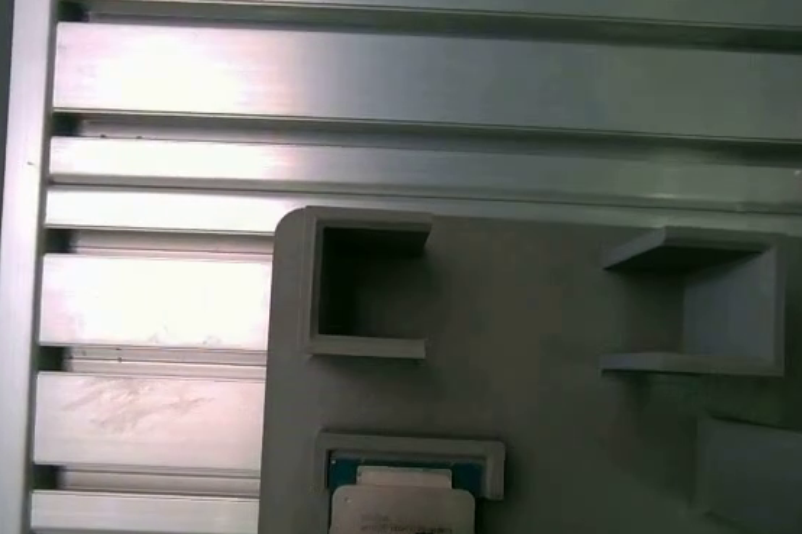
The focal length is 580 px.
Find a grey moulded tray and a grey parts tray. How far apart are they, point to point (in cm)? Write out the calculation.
Grey moulded tray: at (728, 274), depth ≈ 16.4 cm
Grey parts tray: at (516, 311), depth ≈ 18.7 cm
Offset in the image plane ≈ 5.7 cm
Depth offset = 18.7 - 16.4 = 2.3 cm
Straight-line distance = √(offset in the image plane² + depth offset²) = √(5.7² + 2.3²) = 6.1 cm
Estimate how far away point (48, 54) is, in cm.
19.5
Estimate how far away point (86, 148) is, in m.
0.195
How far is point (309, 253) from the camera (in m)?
0.148
